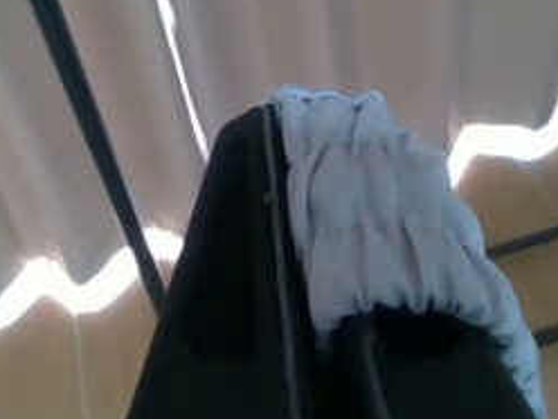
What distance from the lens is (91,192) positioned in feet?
3.605

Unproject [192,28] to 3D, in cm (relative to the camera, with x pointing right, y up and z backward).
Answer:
(-11.8, 24.2, -94.9)

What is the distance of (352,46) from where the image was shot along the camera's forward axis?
1.049 m

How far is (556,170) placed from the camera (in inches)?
49.35

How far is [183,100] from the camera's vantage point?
1.026 meters

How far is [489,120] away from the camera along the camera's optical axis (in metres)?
1.235

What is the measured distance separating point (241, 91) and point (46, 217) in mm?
354

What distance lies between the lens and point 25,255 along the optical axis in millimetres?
1166

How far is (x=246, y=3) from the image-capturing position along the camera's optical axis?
960 mm

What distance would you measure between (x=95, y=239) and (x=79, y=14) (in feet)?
1.306

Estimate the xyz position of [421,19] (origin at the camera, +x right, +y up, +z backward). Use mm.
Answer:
(201, 274, -1043)

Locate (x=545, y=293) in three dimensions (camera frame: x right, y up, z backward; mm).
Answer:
(392, -123, -1117)

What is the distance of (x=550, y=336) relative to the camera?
3.478ft

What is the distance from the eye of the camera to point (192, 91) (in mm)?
1021

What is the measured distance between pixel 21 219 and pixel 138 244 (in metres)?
0.383

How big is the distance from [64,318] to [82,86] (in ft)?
2.109

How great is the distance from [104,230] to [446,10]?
2.035 feet
